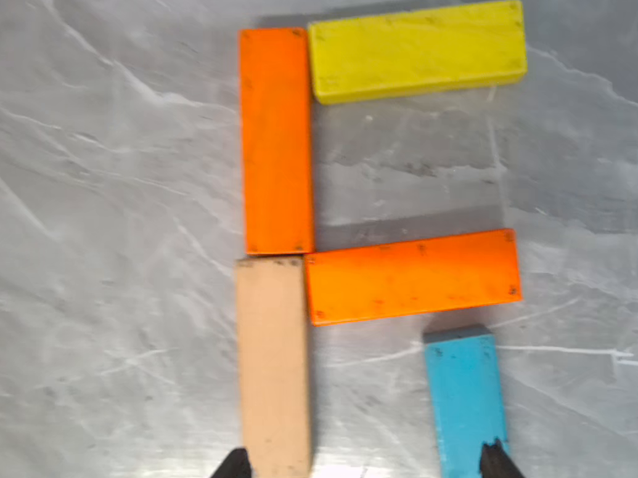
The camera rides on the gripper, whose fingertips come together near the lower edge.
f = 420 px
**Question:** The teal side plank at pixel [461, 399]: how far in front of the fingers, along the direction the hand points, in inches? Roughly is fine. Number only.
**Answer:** 3

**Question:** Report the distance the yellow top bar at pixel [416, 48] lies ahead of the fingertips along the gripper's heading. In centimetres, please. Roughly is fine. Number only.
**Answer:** 13

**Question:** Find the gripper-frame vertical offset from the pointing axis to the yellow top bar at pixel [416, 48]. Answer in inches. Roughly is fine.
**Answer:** up: 3

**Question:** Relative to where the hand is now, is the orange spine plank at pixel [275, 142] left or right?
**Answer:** left

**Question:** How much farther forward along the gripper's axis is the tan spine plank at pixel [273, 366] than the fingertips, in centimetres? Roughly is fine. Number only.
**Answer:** 7

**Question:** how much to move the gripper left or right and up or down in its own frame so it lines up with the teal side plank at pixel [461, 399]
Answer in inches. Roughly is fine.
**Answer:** right: 2, down: 2

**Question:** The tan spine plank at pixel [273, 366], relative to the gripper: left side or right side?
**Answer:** left

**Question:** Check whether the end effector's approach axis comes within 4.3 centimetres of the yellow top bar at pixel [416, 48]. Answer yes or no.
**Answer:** No.

